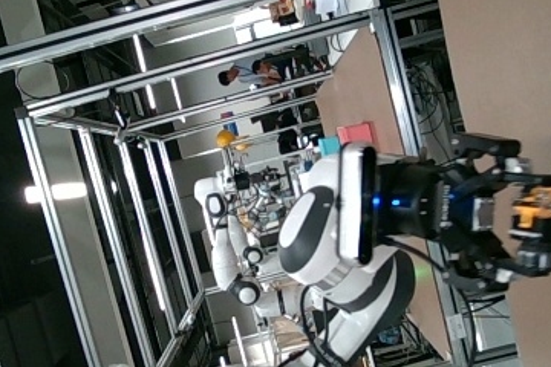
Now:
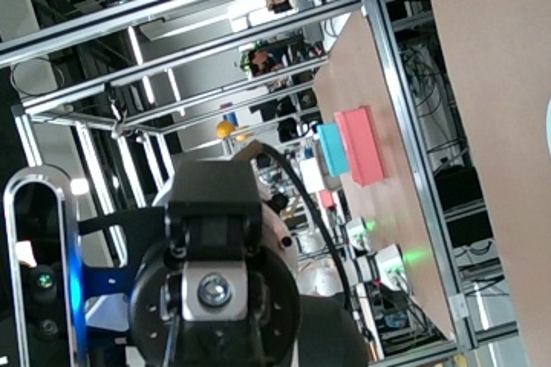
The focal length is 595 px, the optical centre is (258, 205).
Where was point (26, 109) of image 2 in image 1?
[29, 111]
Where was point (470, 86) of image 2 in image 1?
[479, 108]
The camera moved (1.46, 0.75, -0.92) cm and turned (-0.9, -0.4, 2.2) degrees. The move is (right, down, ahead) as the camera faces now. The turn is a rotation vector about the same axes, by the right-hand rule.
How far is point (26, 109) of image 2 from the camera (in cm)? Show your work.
Match in image 1: (29, 111)
Lens distortion: small
Without the rotation = (29, 111) rotated by (0.9, 0.4, -2.2) degrees = (30, 110)
Parallax in x = 30 - 26 = 4 px, too small to triangulate
Depth ≈ 198.1 cm
